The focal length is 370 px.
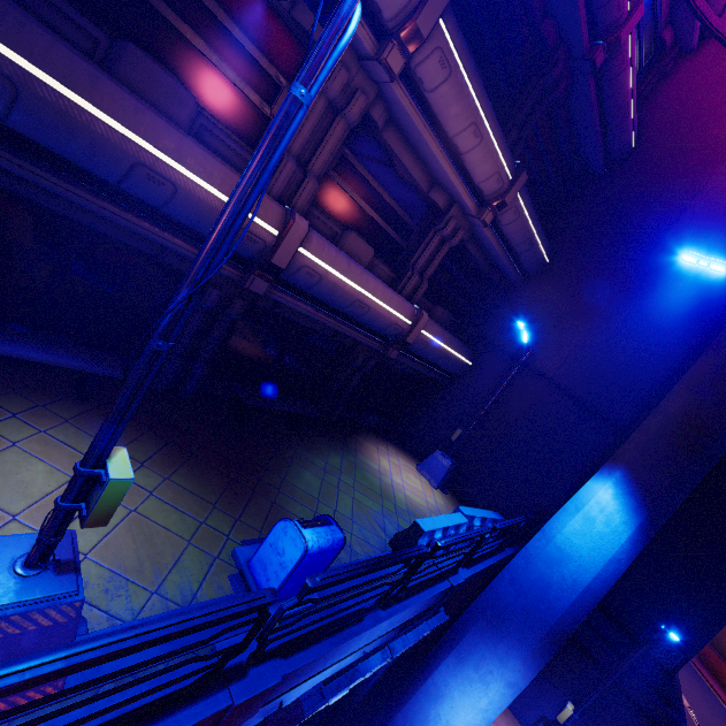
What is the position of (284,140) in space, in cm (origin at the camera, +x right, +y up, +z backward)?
(-49, 141, -233)

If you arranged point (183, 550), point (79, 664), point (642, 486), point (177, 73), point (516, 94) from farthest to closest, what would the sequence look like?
point (516, 94) → point (642, 486) → point (177, 73) → point (183, 550) → point (79, 664)

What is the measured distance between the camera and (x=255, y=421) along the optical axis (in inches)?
370

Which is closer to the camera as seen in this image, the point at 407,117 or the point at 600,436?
the point at 407,117

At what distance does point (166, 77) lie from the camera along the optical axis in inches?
215

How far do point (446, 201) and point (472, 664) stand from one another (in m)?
11.0

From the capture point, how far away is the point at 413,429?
604 inches

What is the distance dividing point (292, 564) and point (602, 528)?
689cm

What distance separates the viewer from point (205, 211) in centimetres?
592

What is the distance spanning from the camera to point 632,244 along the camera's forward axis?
40.1 feet

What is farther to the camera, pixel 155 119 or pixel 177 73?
pixel 177 73

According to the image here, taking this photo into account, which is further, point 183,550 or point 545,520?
point 545,520

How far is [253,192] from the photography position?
2392 millimetres

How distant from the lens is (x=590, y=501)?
329 inches

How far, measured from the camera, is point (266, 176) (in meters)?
2.38

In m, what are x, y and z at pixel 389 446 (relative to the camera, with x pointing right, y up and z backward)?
(1.00, -3.14, -13.77)

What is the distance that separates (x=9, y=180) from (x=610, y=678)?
56.5 ft

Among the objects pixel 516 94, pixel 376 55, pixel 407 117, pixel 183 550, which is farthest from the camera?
pixel 516 94

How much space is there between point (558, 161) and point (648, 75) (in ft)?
14.4

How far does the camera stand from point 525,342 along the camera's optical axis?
1207cm

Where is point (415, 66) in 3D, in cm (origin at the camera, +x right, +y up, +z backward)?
(100, 560, -693)

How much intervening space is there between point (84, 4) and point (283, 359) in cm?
727

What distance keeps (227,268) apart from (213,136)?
2.21 meters
